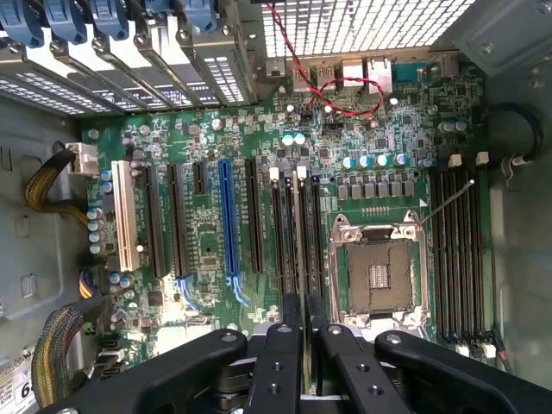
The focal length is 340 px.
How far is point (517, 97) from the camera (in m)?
0.229
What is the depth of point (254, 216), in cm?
26.8
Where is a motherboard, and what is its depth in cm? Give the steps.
Pixel: (227, 210)
Opposite edges: (89, 224), (487, 202)
Size in the image = √((487 − 89)² + (224 − 202)²) = 399 px
True size ≈ 31.9 cm
Depth = focal length × true size ÷ size in the image = 340 × 31.9 ÷ 399 = 27.2 cm
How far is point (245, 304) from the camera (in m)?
0.270
